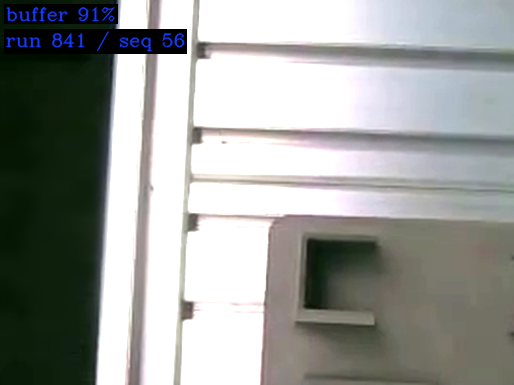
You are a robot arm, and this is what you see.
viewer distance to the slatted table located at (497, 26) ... 0.355 metres
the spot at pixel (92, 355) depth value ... 1.202 metres
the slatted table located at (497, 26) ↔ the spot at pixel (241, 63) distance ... 0.119 metres
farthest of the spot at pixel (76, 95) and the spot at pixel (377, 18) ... the spot at pixel (76, 95)
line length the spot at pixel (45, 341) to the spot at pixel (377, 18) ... 0.985 metres
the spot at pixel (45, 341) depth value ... 1.215 metres
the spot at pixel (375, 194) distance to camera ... 0.349 metres
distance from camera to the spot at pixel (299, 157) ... 0.356 metres
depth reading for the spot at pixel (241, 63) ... 0.366 metres
